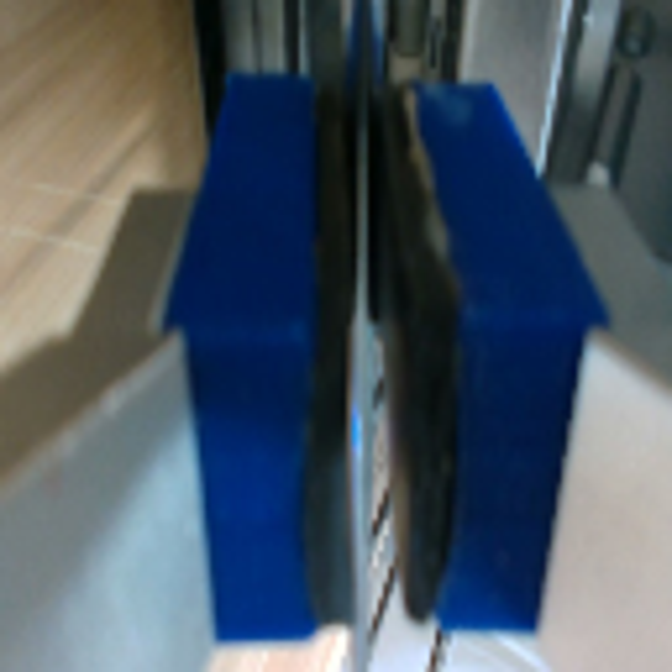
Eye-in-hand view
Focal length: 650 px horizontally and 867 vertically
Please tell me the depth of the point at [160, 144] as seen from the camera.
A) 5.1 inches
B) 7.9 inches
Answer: B
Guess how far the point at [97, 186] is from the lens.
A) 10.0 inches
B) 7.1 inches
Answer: B
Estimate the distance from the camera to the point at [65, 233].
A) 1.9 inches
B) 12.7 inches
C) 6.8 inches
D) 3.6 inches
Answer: C
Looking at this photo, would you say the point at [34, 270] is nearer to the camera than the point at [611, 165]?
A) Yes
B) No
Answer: A
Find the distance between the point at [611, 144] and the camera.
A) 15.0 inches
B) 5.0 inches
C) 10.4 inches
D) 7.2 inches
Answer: C
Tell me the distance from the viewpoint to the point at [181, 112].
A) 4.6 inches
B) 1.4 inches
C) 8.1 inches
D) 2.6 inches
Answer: C
